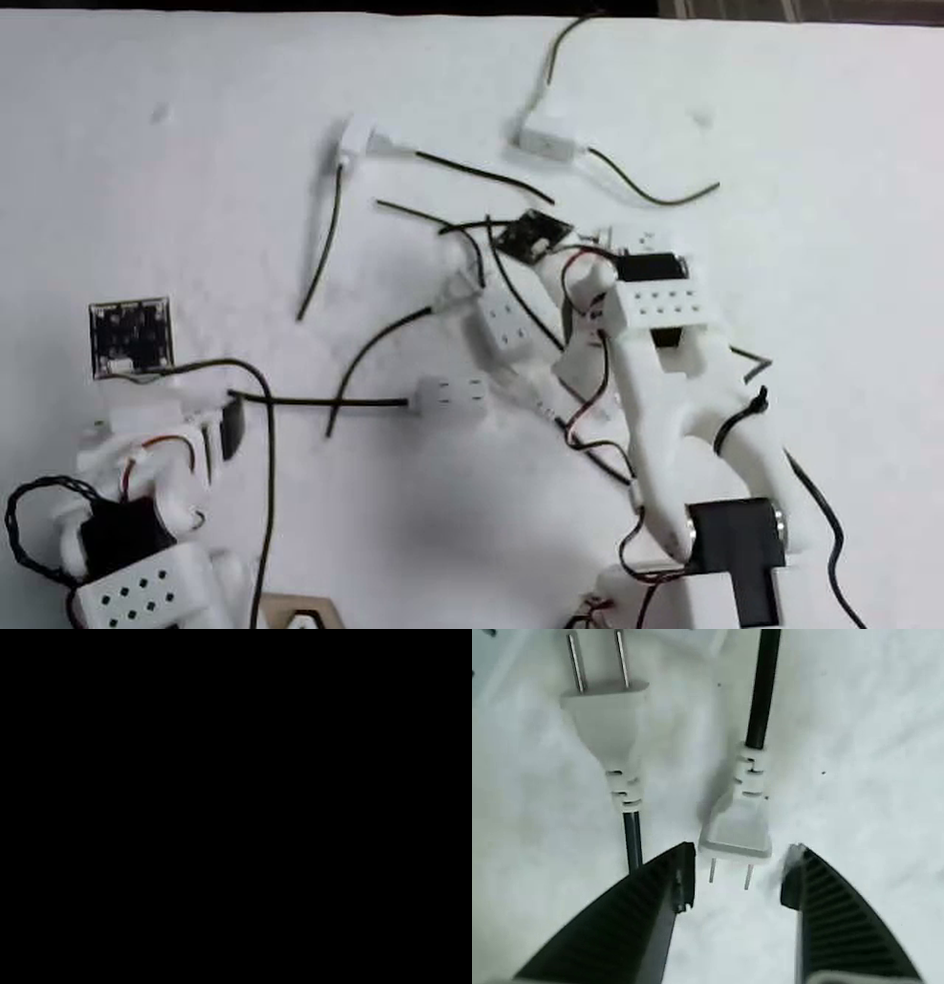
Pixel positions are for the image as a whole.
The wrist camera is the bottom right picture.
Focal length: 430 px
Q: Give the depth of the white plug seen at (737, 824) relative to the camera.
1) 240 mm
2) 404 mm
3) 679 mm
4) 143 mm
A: 4)
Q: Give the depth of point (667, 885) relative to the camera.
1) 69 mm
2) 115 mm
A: 2)
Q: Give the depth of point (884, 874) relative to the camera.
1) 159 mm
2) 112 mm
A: 1)
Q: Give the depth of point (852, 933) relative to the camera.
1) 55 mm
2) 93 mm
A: 2)
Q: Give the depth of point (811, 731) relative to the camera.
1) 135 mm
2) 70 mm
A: 1)
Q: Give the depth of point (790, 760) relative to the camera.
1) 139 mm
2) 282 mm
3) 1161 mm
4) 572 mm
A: 1)
